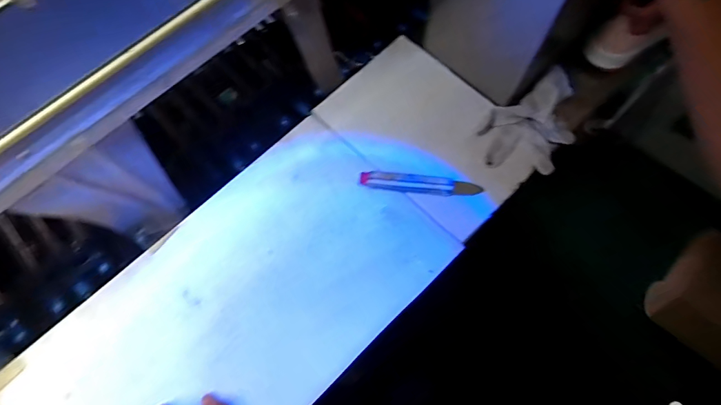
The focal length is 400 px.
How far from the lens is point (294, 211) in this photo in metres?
0.547

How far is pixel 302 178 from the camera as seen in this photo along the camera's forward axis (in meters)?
0.564

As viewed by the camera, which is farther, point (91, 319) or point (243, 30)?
point (91, 319)

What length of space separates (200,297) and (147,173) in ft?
0.553

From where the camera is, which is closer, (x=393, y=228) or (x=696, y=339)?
(x=393, y=228)

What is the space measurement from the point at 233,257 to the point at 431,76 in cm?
38.7

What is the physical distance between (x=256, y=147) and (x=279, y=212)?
14.8cm

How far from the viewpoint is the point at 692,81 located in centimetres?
36.4

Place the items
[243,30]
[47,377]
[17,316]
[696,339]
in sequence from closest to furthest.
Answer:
[243,30], [47,377], [17,316], [696,339]

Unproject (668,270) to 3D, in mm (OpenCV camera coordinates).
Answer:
(787, 172, 1014)

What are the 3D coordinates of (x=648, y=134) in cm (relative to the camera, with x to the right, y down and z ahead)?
(84.5, -20.0, 116.2)

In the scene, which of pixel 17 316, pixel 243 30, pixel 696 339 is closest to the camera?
pixel 243 30

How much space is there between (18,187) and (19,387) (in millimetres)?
293

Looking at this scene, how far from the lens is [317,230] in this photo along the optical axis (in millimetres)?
538

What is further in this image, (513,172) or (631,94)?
(631,94)

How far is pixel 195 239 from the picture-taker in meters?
0.541

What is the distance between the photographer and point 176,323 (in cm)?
50.7

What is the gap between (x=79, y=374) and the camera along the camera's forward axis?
0.497 metres

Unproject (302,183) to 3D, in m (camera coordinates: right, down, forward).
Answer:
(-0.080, -0.027, 0.561)

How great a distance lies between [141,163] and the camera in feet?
1.489

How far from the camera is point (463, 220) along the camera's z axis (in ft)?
1.769

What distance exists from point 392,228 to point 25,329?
0.530 meters

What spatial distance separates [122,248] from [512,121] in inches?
23.48
